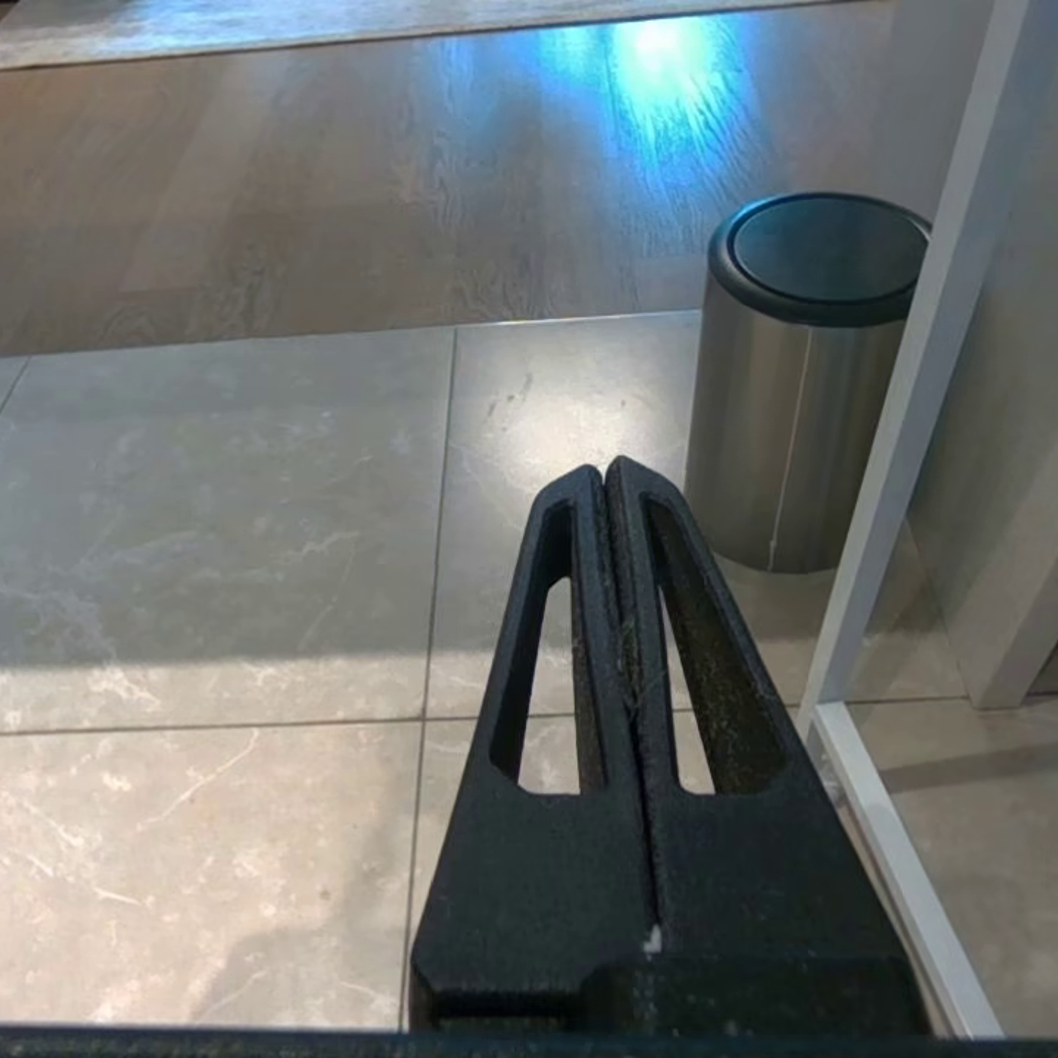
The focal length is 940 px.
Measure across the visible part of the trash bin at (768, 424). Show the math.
Actual size: about 35.6 cm
Opposite edges: (731, 558), (833, 193)
Size in pixels = sqrt((833 - 731)^2 + (558 - 193)^2) = 379 px
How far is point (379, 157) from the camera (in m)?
1.55
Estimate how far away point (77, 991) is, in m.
0.73
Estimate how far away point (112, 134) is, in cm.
165.8
